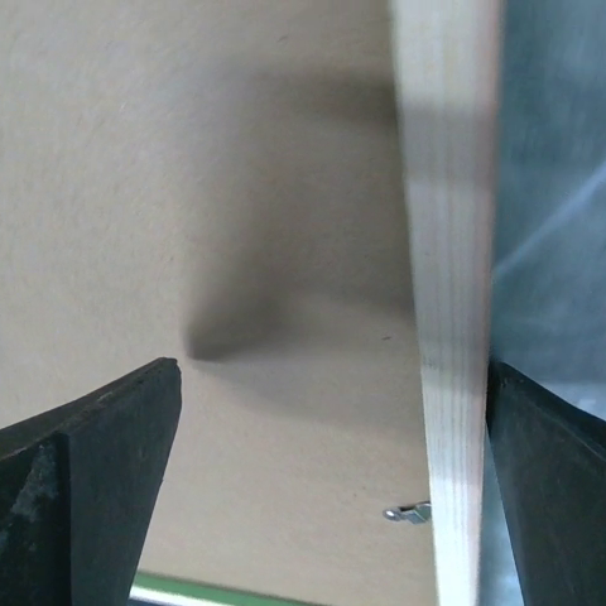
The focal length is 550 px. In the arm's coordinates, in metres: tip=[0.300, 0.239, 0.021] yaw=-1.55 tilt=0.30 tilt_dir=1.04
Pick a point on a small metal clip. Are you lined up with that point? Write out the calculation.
Small metal clip: at (415, 514)
Spot straight below the gripper: (334, 353)
Gap right in the image ≈ 0.028 m
Gap up in the image ≈ -0.074 m
Image right, in the arm's axes = (cos(yaw), sin(yaw)) = (cos(-1.55), sin(-1.55)) = (0.021, -1.000)
Image up, in the arm's axes = (-sin(yaw), cos(yaw)) = (1.000, 0.021)
Move = gap right × image right + gap up × image up = 0.028 × (0.021, -1.000) + (-0.074) × (1.000, 0.021) = (-0.073, -0.030) m
Target = tip + move = (0.300, 0.239) + (-0.073, -0.030) = (0.227, 0.209) m
Distance to move = √((-0.073)² + (-0.030)²) = 0.079 m
Lined up (within 0.02 m)? 0.079 ≥ 0.02, so no
